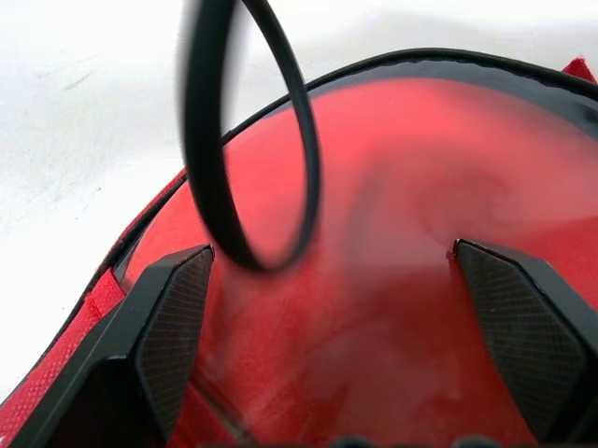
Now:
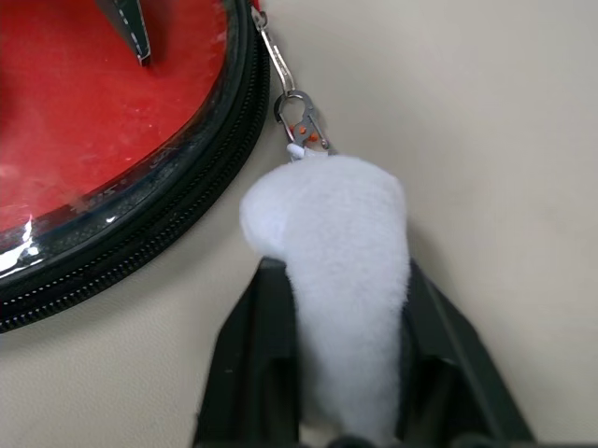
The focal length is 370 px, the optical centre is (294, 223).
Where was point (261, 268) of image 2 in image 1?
on the gripper
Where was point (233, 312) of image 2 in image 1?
on the gripper
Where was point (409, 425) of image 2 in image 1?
on the gripper
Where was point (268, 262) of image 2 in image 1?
on the gripper
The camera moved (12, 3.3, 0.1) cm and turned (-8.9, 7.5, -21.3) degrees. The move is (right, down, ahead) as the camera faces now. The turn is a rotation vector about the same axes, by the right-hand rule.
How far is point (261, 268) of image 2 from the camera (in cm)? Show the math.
Match in image 1: it moves with the camera, so can't triangulate
Estimated depth ≈ 7.2 cm
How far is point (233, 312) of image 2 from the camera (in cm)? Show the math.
Match in image 1: it moves with the camera, so can't triangulate
Estimated depth ≈ 6.5 cm
